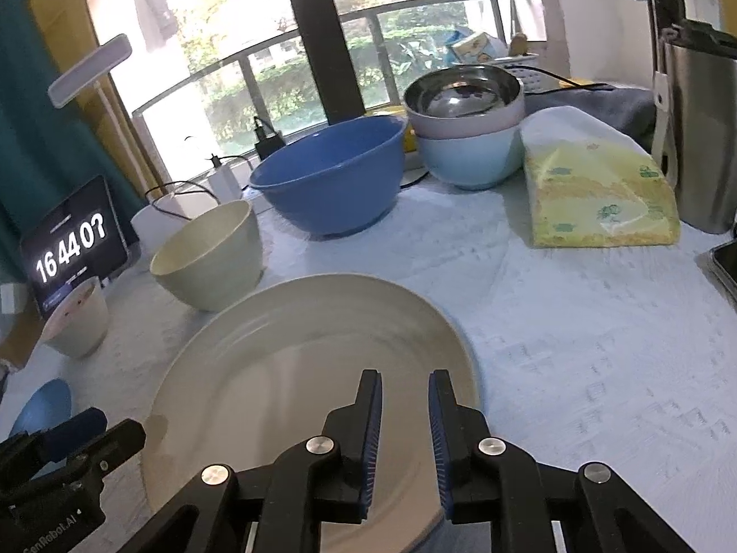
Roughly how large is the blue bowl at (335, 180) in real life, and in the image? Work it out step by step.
Real size ≈ 12.3 cm
Opposite edges: (274, 208), (404, 152)
Apparent size = sqrt((404 - 274)^2 + (208 - 152)^2) = 142 px
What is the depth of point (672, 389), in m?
0.134
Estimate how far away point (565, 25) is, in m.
1.485
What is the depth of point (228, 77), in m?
1.496
